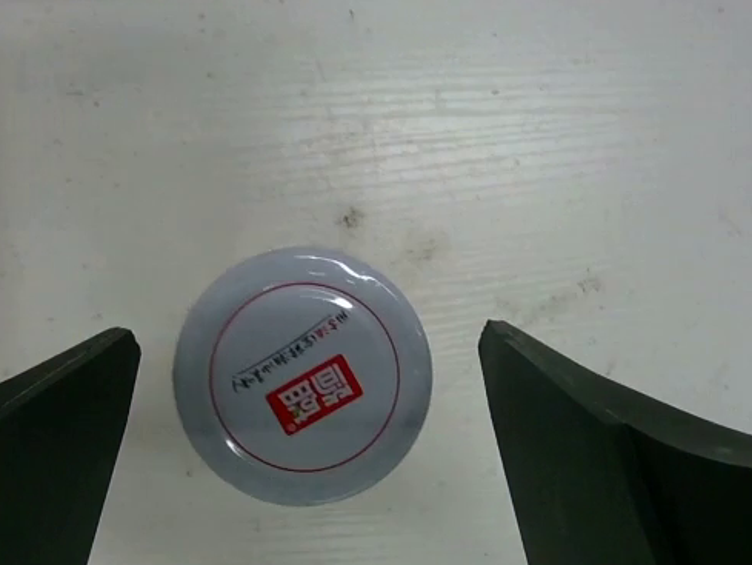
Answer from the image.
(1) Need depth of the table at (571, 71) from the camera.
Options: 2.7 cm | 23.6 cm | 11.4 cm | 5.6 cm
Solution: 23.6 cm
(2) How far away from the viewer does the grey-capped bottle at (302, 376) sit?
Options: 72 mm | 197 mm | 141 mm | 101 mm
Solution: 141 mm
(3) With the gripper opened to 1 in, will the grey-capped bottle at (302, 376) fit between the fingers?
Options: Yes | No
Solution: No
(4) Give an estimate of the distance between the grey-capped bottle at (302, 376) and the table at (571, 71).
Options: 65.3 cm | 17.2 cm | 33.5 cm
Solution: 17.2 cm
